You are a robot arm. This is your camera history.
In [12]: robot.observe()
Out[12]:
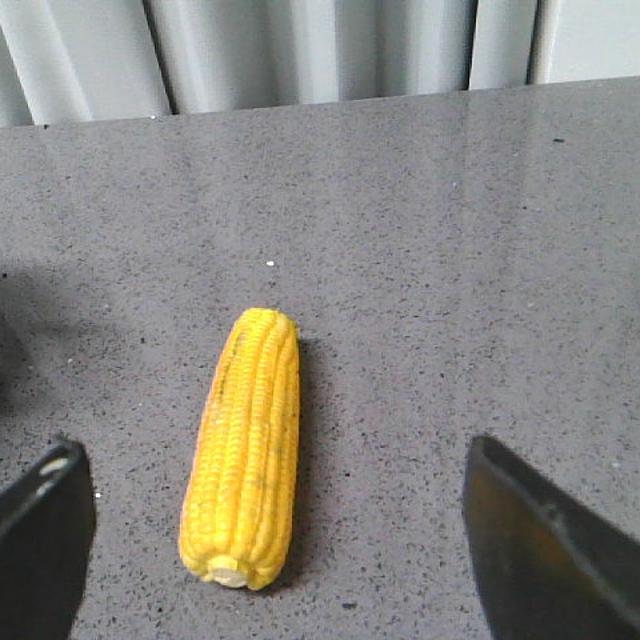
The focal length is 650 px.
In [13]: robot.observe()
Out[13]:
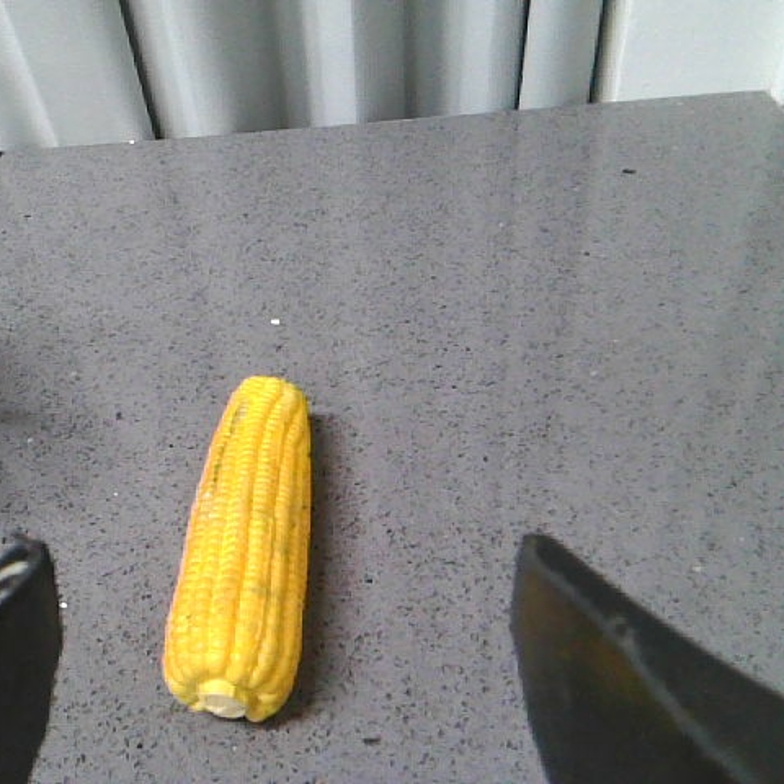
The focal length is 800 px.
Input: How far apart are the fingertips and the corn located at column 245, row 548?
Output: 18.8 centimetres.
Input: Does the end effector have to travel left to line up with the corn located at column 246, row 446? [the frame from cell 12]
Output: Yes.
